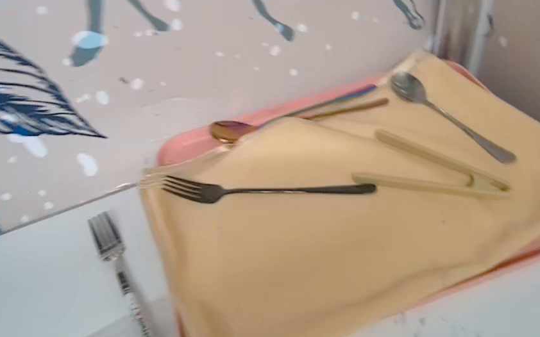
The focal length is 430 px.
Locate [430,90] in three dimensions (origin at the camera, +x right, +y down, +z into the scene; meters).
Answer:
(0.190, -0.087, 0.516)

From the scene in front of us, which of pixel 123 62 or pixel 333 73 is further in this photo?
pixel 333 73

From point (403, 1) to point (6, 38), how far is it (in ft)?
1.461

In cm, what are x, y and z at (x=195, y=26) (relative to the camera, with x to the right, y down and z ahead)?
(-8.0, -14.4, 46.2)

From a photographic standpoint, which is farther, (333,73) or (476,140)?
(333,73)

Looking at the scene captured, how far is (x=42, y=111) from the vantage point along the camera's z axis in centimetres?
44.8

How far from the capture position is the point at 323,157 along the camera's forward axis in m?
0.463

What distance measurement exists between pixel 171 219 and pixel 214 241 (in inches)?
2.04

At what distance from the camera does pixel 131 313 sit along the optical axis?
14.61 inches

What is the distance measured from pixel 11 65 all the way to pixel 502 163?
0.490 metres

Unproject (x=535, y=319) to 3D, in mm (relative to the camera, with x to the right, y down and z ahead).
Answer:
(201, 106, 332)

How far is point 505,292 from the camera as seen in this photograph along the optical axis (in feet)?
1.146

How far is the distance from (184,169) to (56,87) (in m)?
0.153

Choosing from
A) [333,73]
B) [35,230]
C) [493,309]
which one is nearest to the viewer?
[493,309]

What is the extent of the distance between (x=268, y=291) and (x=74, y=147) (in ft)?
0.903

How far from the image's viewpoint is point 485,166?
1.416 feet

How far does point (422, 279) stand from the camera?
14.05 inches

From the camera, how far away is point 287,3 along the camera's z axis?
48.6cm

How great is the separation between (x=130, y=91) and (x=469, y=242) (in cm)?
36.8

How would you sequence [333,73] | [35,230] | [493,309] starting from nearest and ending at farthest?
[493,309] → [35,230] → [333,73]

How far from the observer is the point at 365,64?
56.6 centimetres

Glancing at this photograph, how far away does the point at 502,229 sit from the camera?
38.3cm

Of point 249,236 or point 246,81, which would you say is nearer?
point 249,236
